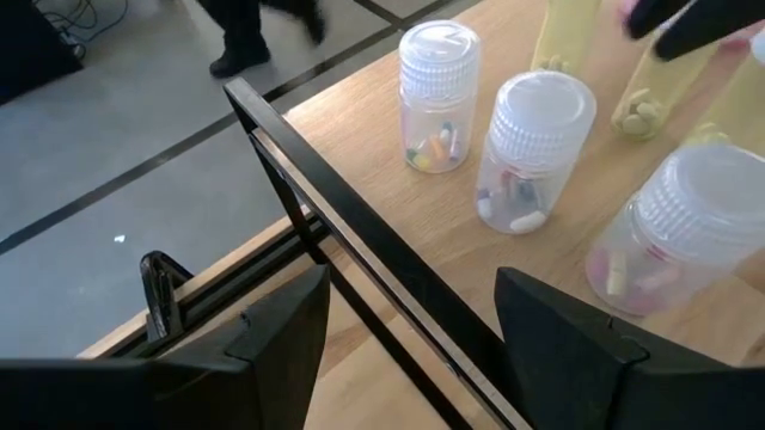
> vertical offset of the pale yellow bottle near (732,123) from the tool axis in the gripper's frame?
up by 3.8 cm
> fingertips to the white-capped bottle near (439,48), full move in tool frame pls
right by 1.0 cm; up by 6.6 cm; forward by 6.7 cm
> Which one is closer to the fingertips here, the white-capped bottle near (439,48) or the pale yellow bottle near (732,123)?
the white-capped bottle
